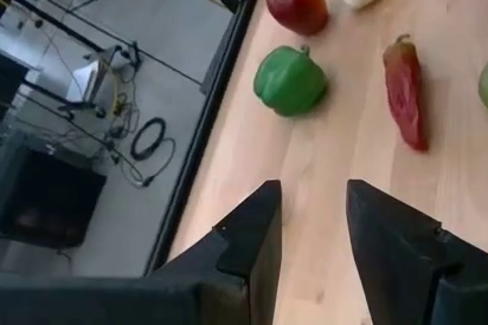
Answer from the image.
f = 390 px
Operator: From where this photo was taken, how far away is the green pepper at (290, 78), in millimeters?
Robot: 451
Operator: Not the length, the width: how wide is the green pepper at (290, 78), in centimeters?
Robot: 8.6
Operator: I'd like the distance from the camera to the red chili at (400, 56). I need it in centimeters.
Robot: 40.4
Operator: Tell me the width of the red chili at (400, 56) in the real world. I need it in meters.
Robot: 0.034
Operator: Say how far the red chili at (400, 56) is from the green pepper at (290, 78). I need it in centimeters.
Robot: 12.5
